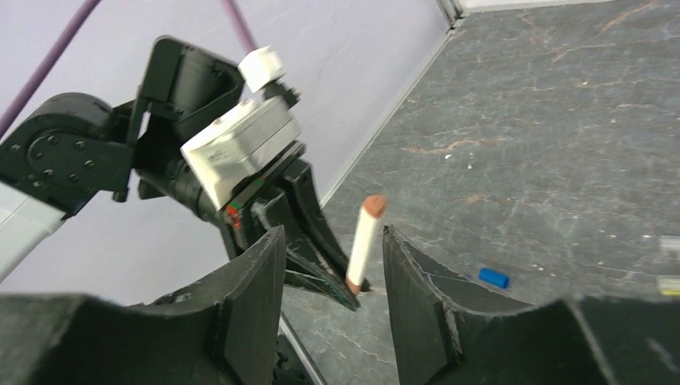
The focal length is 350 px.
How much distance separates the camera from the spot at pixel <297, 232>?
~24.0 cm.
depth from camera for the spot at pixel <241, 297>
~7.7 cm.
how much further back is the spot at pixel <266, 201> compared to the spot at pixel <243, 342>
~13.7 cm.
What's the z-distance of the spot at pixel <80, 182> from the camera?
~23.2 cm.
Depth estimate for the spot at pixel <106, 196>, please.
~56.5 cm.
